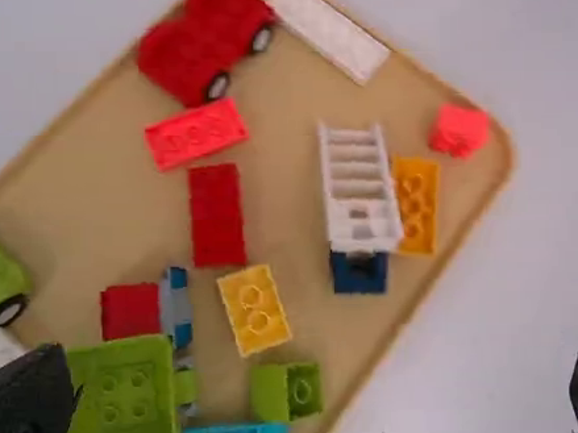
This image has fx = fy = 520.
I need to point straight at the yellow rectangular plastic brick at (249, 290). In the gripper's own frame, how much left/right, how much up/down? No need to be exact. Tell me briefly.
You'd move 0.04 m to the left and 0.12 m down.

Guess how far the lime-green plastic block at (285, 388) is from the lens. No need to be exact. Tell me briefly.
Around 0.29 m.

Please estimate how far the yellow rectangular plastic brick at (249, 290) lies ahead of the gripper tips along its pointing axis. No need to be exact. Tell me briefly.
Estimated 0.18 m.

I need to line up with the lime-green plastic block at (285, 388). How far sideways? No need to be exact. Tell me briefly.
About 0.02 m to the left, I think.

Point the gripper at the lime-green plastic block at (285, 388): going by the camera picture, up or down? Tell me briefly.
Camera frame says down.

